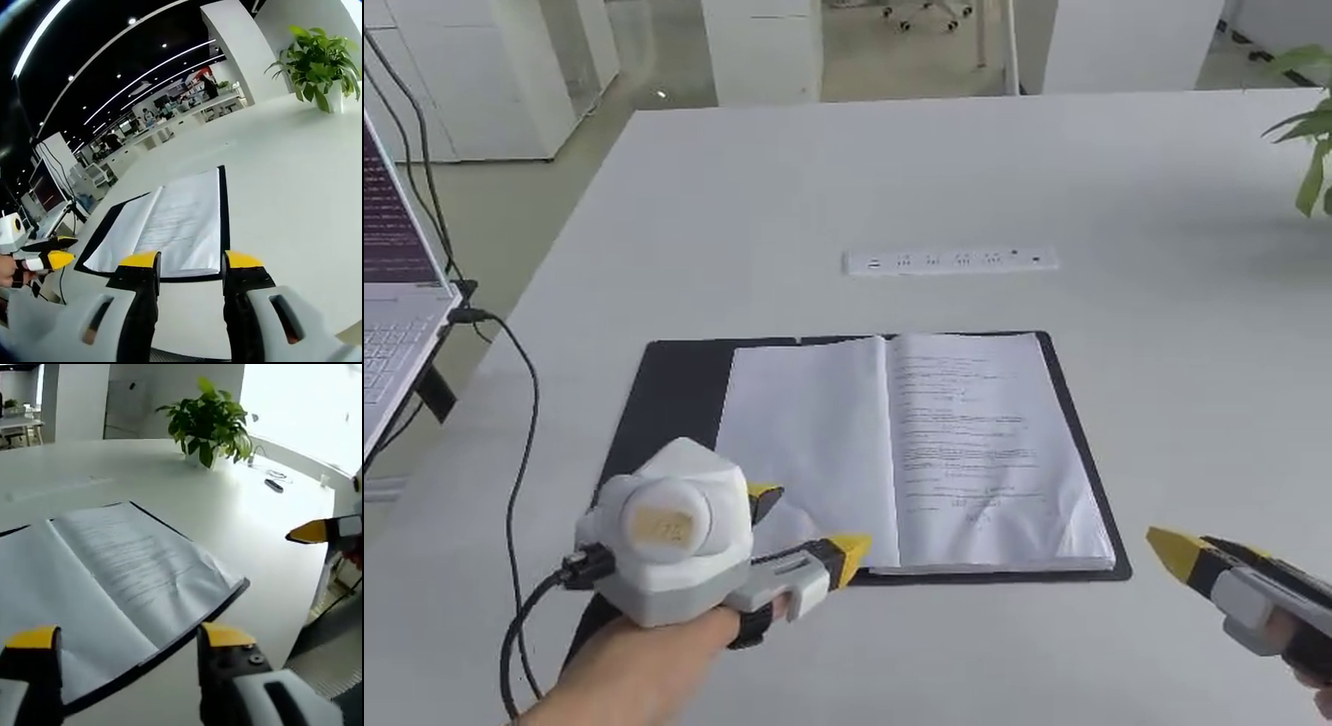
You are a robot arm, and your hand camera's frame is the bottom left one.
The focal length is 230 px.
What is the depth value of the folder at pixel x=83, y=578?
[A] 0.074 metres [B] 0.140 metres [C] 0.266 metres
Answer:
C
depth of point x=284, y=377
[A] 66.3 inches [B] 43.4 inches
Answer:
A
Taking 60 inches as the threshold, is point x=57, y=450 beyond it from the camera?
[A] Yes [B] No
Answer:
B
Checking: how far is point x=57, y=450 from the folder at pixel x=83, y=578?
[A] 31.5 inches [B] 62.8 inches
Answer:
A
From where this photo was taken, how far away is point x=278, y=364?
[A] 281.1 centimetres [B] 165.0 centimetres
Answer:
B
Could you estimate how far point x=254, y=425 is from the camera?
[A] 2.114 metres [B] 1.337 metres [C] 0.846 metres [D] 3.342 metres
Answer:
A
